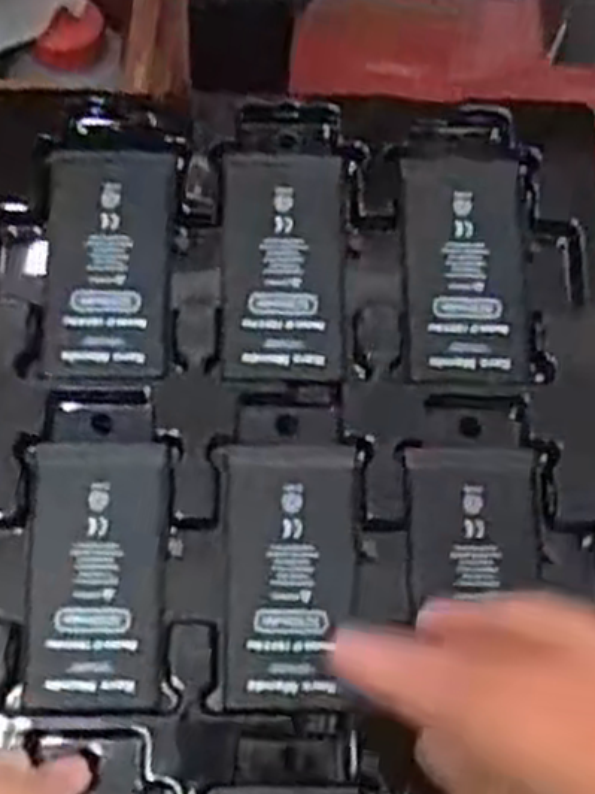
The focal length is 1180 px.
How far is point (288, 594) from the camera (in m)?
0.37
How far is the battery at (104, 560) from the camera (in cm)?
37.4
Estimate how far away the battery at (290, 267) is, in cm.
40.8
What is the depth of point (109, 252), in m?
0.40
